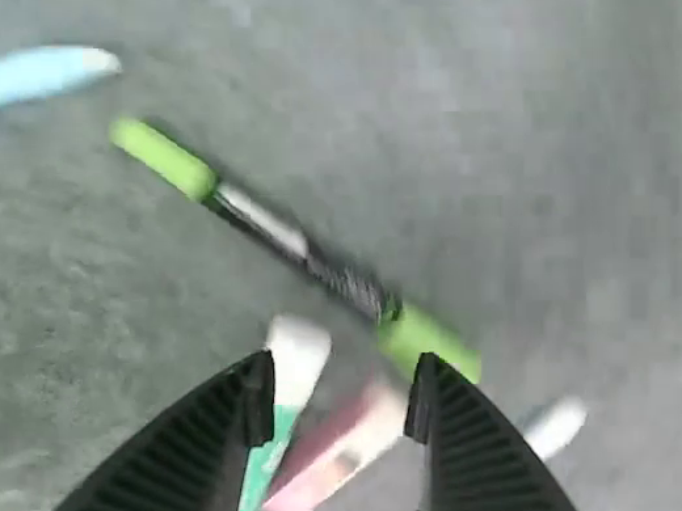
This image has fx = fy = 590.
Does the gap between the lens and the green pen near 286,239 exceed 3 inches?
yes

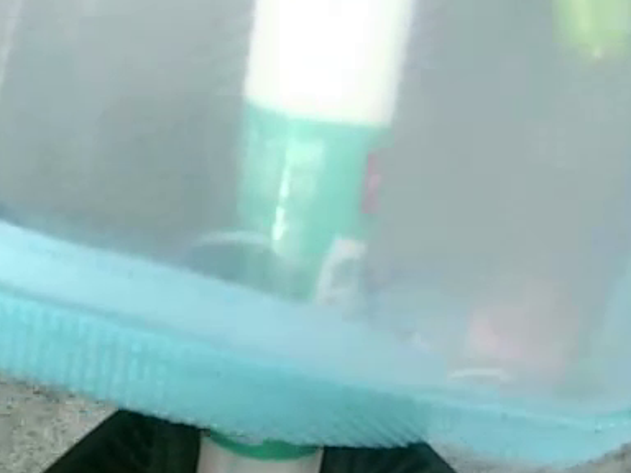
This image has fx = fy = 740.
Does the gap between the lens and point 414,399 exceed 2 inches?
yes

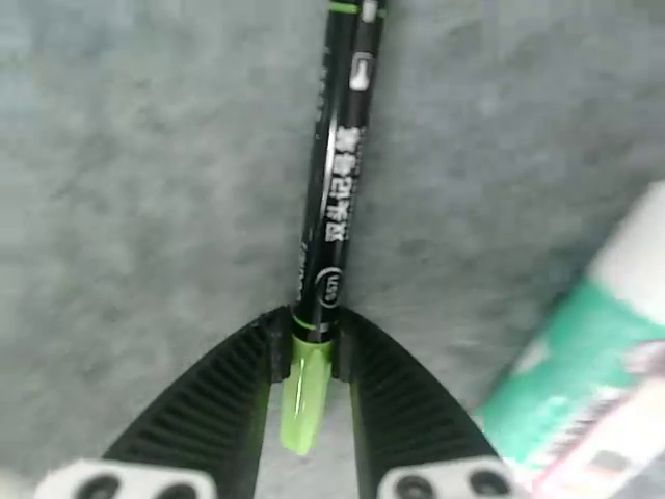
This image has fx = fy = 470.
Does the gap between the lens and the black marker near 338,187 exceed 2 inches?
yes

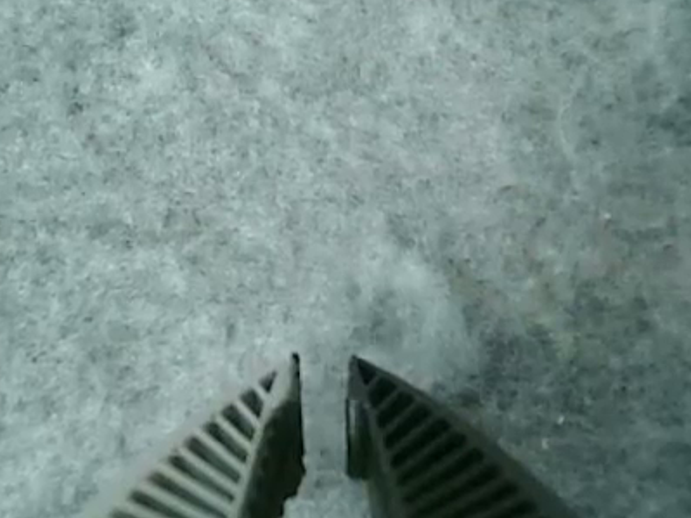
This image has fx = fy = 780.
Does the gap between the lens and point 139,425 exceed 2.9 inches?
yes

